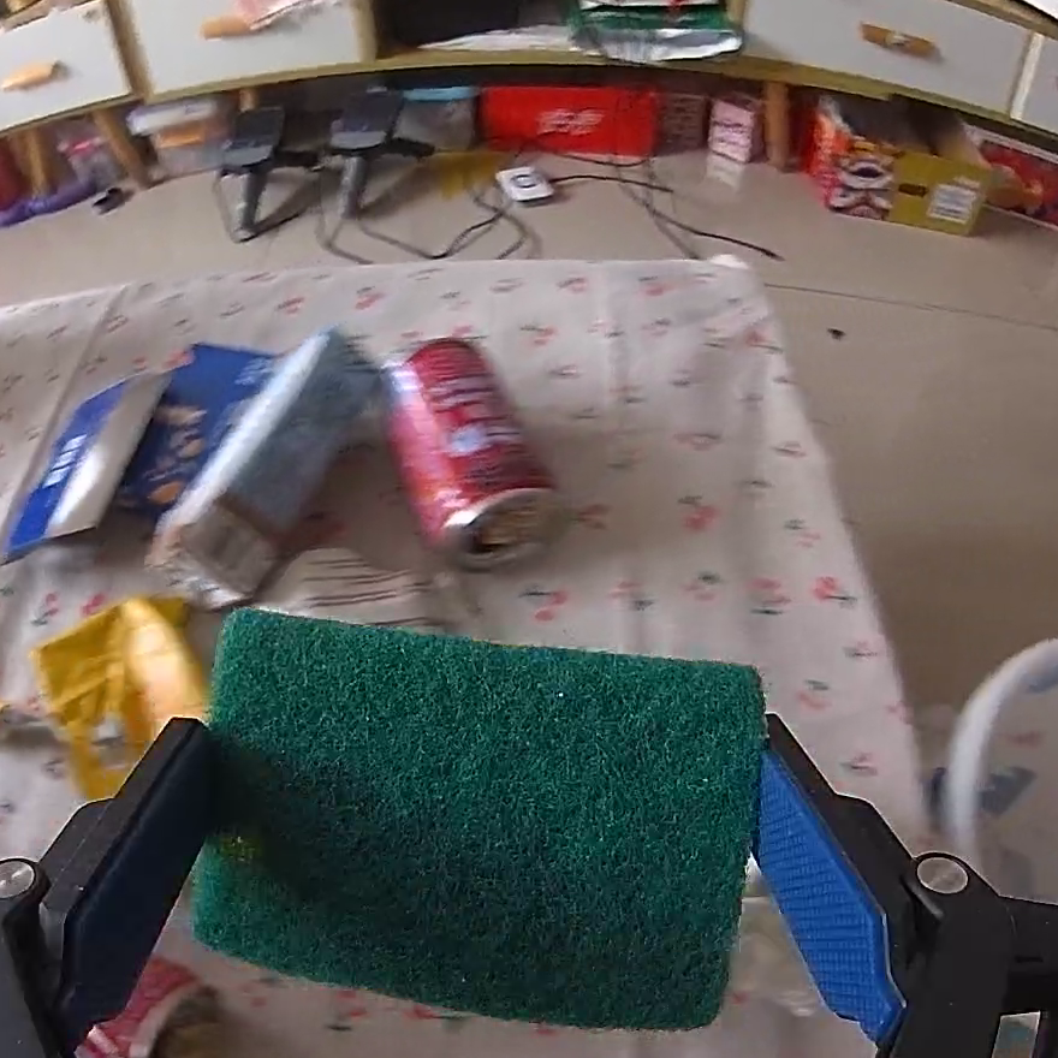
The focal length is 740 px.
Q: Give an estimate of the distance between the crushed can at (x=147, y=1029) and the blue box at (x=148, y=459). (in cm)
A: Best guess: 23 centimetres.
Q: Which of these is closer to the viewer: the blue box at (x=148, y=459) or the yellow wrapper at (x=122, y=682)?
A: The yellow wrapper, I think.
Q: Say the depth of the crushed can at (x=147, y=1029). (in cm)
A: The crushed can at (x=147, y=1029) sits about 16 centimetres away.
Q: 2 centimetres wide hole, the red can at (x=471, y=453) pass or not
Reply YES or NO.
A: NO.
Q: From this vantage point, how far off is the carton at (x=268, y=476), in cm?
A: 27 centimetres or so.
